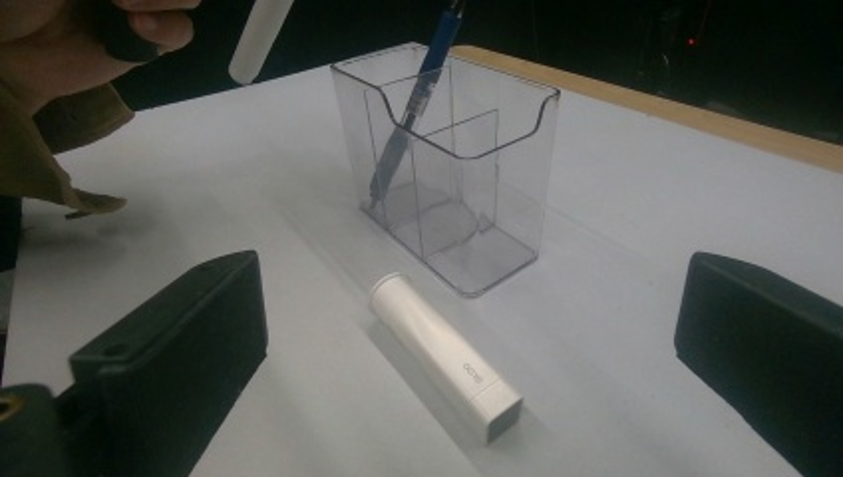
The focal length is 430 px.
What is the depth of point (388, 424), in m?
0.18
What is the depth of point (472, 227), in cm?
20.9
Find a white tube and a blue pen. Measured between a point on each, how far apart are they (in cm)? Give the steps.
White tube: at (466, 380), depth ≈ 17.5 cm
Blue pen: at (438, 64), depth ≈ 25.6 cm
Gap across the image ≈ 16.1 cm
Depth gap = 25.6 - 17.5 = 8.1 cm
Total distance = √(gap across the image² + depth gap²) = √(16.1² + 8.1²) = 18.0 cm
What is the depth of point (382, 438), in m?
0.18
